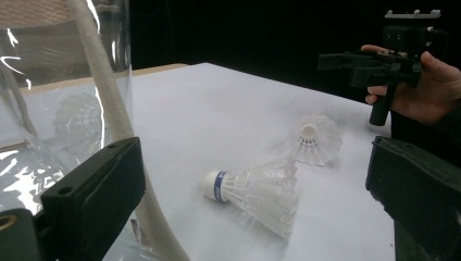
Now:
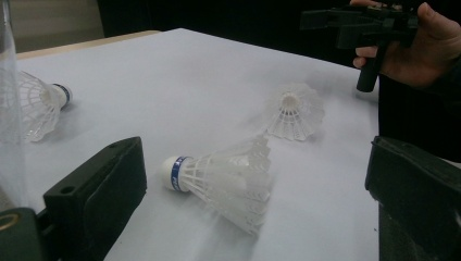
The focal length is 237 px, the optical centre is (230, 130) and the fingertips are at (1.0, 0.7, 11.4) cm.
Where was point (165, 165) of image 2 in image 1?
[208, 178]
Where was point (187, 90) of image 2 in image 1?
[217, 117]
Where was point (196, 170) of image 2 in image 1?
[236, 182]
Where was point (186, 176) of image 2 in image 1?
[228, 187]
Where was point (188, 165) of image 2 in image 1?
[229, 178]
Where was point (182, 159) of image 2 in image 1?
[223, 173]
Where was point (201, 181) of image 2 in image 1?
[241, 191]
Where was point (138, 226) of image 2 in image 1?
[186, 227]
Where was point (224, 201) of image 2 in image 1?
[261, 208]
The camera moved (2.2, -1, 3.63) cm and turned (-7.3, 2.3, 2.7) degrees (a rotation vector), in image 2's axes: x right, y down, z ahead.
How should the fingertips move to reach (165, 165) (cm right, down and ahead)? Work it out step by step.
In image 1: (208, 178)
Lens distortion: small
Corrected for the turn = (208, 178) rotated by (7.3, -2.3, -2.7) degrees = (200, 149)
Parallax in x = 200 - 165 = 35 px
Pixels from centre = 200 - 230 = -30 px
Depth = (focal length × move right - pixels from centre × move ahead) / parallax = (237 × 2.2 - (-30) × 3.63) / 35 = (521.4 - (-108.9)) / 35 = 630.3 / 35 = 18.0 cm
Right of the camera = (x - centre x) × depth / focal length = (165 - 230) × 18.0 / 237 = -4.9 cm
Down from the camera = (y - centre y) × depth / focal length = (165 - 130) × 18.0 / 237 = 2.7 cm
Offset = (right, down, depth) - fingertips = (-4.9, 2.7, 18.0) - (1.0, 0.7, 11.4) = (-5.9, 2.0, 6.6) cm
Would closing now pinch that exact spot? no
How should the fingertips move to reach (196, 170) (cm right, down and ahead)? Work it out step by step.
In image 1: (236, 182)
Lens distortion: small
Corrected for the turn = (236, 182) rotated by (7.3, -2.3, -2.7) degrees = (228, 151)
Parallax in x = 228 - 196 = 32 px
Pixels from centre = 228 - 230 = -2 px
Depth = (focal length × move right - pixels from centre × move ahead) / parallax = (237 × 2.2 - (-2) × 3.63) / 32 = (521.4 - (-7.26)) / 32 = 528.66 / 32 = 16.5 cm
Right of the camera = (x - centre x) × depth / focal length = (196 - 230) × 16.5 / 237 = -2.4 cm
Down from the camera = (y - centre y) × depth / focal length = (170 - 130) × 16.5 / 237 = 2.8 cm
Offset = (right, down, depth) - fingertips = (-2.4, 2.8, 16.5) - (1.0, 0.7, 11.4) = (-3.4, 2.1, 5.1) cm
Would closing now pinch that exact spot? no
